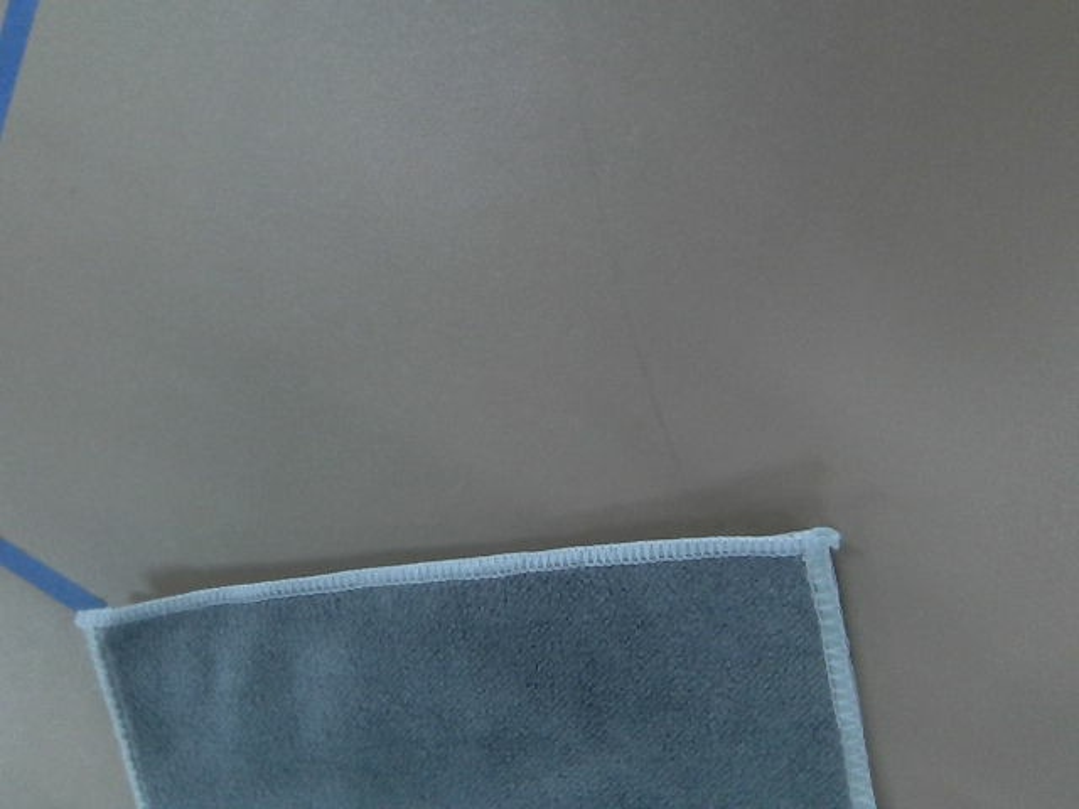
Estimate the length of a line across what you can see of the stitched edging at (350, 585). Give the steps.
True size: about 25.5 cm
Edge pixels: (80, 613), (837, 535)
Apparent size = sqrt((837 - 80)^2 + (613 - 535)^2) = 761 px
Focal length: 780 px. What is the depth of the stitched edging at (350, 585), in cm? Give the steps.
Distance = focal length * true size / apparent size = 780 * 25.5 / 761 = 26.1 cm
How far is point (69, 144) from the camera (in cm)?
25.1
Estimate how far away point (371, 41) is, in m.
0.23
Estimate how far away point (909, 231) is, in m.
0.20
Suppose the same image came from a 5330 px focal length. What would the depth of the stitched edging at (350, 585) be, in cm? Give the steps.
Distance = focal length * true size / apparent size = 5330 * 25.5 / 761 = 178.6 cm
